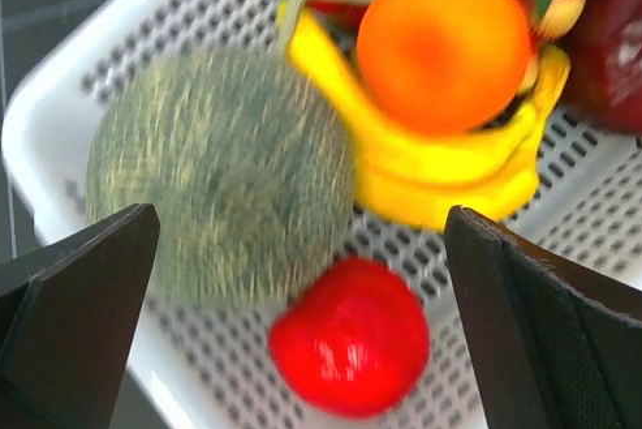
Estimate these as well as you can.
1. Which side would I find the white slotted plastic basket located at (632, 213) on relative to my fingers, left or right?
Right.
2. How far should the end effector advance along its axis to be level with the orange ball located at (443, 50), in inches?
Around 3.4in.
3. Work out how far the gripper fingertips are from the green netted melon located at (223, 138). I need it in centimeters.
Around 5.0cm.
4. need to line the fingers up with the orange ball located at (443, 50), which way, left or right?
Right.
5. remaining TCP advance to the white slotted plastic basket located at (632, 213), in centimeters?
Around 5.5cm.
